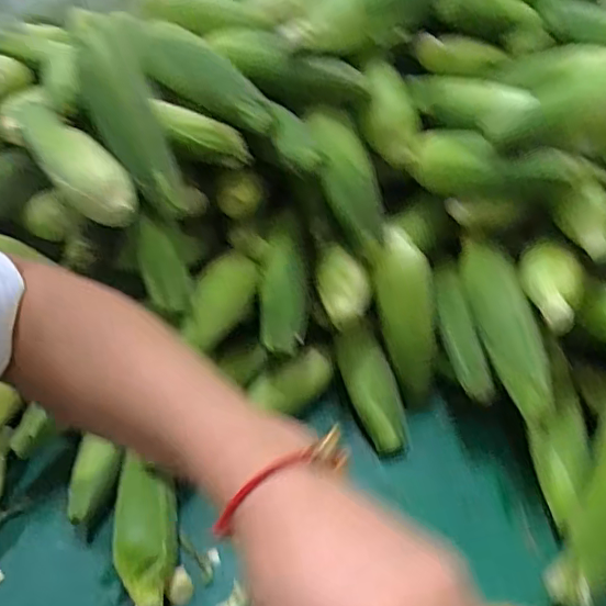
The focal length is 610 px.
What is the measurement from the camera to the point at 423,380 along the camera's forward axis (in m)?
0.802

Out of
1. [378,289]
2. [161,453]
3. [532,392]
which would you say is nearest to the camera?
[161,453]

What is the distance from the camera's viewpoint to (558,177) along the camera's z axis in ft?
2.008

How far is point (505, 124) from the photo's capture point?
0.659 meters

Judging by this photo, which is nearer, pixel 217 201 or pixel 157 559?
pixel 157 559

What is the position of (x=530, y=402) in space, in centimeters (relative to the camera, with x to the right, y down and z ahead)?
(23.0, 10.0, 61.8)

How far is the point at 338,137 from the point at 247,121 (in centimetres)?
11.6

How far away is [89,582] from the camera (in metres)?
0.654

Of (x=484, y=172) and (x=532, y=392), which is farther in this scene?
(x=484, y=172)

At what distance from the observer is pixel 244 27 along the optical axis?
0.771 meters

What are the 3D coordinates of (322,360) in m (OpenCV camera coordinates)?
(0.024, 0.073, 0.772)

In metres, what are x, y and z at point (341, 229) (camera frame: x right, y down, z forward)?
(0.048, -0.090, 0.753)

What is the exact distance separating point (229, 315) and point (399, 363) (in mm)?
222

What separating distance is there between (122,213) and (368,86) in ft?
1.001

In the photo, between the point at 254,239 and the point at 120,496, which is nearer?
the point at 120,496

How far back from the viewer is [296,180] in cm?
69.8

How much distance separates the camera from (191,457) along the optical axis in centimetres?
26.2

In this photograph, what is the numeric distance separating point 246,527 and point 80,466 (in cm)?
50.0

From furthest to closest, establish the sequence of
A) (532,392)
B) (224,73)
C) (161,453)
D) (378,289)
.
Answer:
(224,73), (378,289), (532,392), (161,453)

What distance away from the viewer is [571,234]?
2.065 feet

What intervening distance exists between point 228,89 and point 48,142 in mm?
253

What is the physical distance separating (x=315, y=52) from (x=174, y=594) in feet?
1.955

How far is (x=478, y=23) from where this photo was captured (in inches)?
31.86
